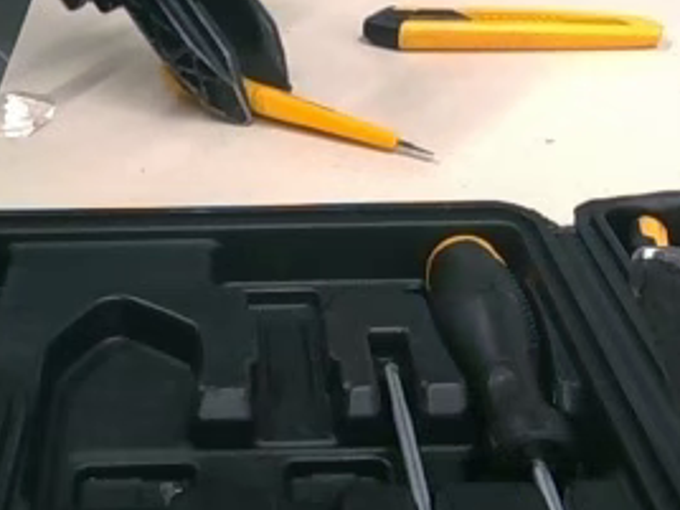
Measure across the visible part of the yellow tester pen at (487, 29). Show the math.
Physical size ~ 14.6 cm
Edge pixels: (364, 29), (660, 29)
Size in the image = 660 - 364 = 296 px
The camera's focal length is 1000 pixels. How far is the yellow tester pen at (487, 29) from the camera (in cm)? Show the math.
Depth = focal length * physical size / size in the image = 1000 * 14.6 / 296 = 49.3 cm
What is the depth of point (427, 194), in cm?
36.8
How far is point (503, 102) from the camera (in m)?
0.436
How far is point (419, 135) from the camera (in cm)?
40.9
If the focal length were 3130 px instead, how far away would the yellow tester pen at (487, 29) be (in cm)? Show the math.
Depth = focal length * physical size / size in the image = 3130 * 14.6 / 296 = 154.4 cm
